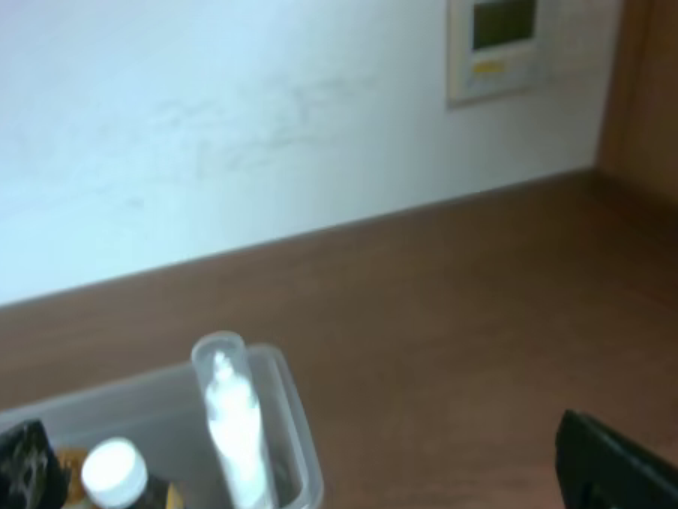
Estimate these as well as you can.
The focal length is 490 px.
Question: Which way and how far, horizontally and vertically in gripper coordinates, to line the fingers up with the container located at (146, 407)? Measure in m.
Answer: The in-plane displacement from the gripper axis to the container located at (146, 407) amounts to 0.097 m to the left and 0.157 m down.

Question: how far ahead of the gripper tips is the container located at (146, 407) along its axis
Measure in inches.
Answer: 7.7 in in the pointing direction.

